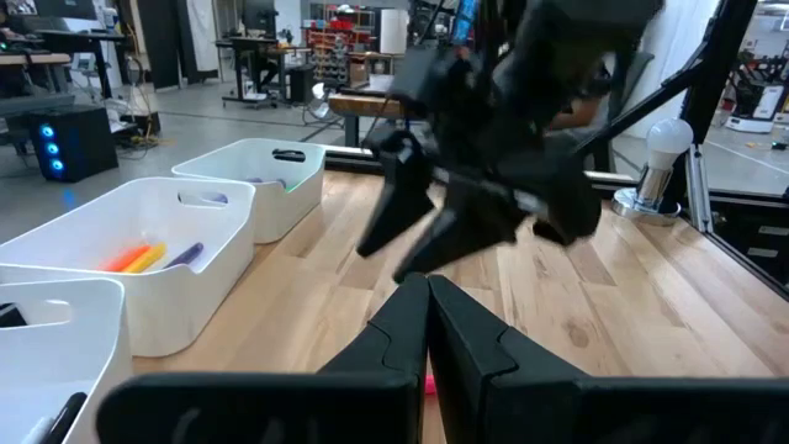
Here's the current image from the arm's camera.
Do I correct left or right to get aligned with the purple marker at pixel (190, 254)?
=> Pretty sure it's left.
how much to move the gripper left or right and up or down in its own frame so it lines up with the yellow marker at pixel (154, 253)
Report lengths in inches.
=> Move the gripper 10.8 in left and 4.7 in down.
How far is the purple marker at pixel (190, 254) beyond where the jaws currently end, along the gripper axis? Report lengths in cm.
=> Still 30.7 cm.
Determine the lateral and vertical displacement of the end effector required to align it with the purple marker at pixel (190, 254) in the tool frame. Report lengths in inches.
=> Aligning the claw with the purple marker at pixel (190, 254) in the gripper's own frame takes 9.5 in left and 4.9 in down.
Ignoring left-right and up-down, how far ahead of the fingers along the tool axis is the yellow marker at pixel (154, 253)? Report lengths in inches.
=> Approximately 11.7 in.
